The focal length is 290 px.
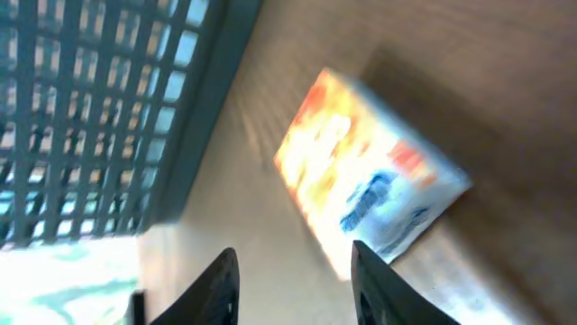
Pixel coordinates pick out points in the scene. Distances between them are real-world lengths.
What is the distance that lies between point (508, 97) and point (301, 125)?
0.251 feet

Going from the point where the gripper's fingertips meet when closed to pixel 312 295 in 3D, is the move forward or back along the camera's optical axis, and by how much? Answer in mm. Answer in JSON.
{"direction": "forward", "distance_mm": 65}

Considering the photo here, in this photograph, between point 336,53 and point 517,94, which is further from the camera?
point 336,53

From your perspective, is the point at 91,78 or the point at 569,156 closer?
the point at 569,156

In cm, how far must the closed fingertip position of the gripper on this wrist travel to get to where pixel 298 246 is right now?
8.2

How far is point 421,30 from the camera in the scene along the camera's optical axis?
0.13 metres

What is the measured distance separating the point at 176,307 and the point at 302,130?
0.295 ft

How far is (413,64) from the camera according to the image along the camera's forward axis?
128 millimetres

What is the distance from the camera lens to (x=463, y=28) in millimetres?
112

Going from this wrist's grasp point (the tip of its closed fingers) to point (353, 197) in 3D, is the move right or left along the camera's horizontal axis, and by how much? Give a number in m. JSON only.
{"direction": "right", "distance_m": 0.024}

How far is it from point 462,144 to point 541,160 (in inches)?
0.92

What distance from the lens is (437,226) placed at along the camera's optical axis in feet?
0.36

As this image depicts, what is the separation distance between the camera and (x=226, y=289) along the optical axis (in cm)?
7.6

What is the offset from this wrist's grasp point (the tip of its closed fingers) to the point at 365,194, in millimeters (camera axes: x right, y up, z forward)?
(27, 24, 4)

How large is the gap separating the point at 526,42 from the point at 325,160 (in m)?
0.08

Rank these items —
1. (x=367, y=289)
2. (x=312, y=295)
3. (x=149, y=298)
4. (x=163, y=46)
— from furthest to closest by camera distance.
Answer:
(x=149, y=298) > (x=163, y=46) > (x=312, y=295) > (x=367, y=289)

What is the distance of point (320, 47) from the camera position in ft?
0.61

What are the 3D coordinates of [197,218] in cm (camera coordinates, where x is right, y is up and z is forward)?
(-9.9, -6.5, 33.0)

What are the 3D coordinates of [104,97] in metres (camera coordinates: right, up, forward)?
(-0.153, 0.053, 0.244)

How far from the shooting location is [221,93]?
30.2 centimetres

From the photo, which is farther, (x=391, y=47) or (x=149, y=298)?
(x=149, y=298)

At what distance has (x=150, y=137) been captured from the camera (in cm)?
28.7

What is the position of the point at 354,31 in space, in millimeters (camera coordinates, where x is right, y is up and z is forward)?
(38, 72, 161)

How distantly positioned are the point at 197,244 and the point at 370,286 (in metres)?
0.28

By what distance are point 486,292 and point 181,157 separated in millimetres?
296

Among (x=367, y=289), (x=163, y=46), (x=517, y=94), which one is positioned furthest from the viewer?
(x=163, y=46)

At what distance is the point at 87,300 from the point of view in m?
1.02
